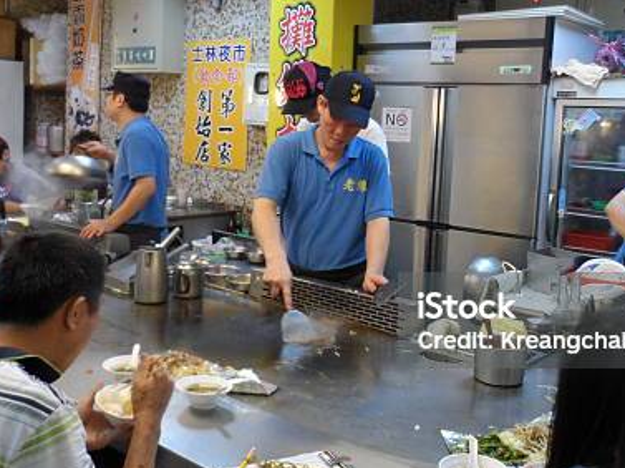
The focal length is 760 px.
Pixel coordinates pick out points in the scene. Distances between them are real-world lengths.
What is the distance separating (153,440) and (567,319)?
1113 mm

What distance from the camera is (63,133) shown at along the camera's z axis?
772 centimetres

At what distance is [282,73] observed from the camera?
5.38 m

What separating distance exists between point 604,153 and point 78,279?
393cm

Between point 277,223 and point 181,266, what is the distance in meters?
0.43

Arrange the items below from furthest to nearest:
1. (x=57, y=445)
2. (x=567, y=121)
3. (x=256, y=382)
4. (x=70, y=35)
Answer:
1. (x=70, y=35)
2. (x=567, y=121)
3. (x=256, y=382)
4. (x=57, y=445)

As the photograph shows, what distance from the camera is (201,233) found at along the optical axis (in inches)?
239

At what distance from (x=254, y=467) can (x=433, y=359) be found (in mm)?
860

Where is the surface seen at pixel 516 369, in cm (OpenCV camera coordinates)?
(56, 37, 209)

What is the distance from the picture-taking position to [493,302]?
221 cm

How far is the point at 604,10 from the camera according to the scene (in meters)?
5.15

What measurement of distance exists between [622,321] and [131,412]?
1131 mm

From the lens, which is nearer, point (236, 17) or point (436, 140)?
point (436, 140)

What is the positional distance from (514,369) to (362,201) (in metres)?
1.18

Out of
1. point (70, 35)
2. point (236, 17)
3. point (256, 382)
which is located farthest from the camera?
point (70, 35)

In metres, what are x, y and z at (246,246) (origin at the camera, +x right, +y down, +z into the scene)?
(-0.37, 0.07, 4.25)

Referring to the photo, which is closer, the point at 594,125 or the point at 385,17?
the point at 594,125

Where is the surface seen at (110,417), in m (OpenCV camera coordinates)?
(-0.47, 0.42, 1.76)

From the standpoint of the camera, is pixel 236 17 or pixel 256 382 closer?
pixel 256 382

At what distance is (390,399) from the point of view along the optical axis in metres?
2.00

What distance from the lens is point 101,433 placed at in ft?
5.87

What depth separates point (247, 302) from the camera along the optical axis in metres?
2.86

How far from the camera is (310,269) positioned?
122 inches
